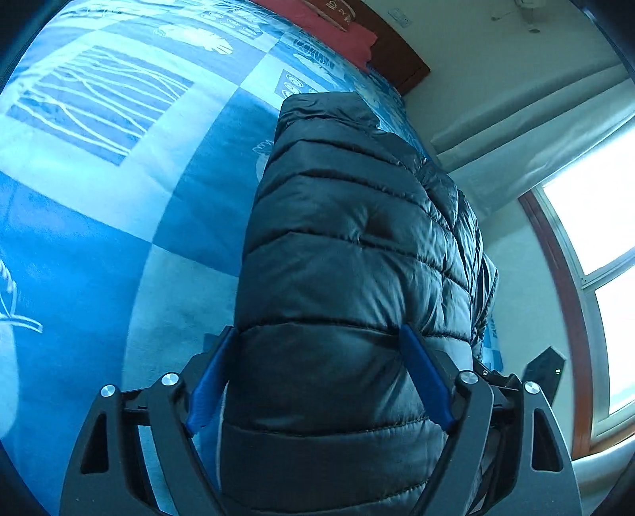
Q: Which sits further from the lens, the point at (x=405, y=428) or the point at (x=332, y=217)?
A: point at (x=332, y=217)
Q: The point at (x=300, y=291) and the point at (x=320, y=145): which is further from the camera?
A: point at (x=320, y=145)
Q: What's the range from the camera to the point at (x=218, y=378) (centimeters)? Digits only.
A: 8.3
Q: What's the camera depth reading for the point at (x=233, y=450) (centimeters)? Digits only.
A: 8.0
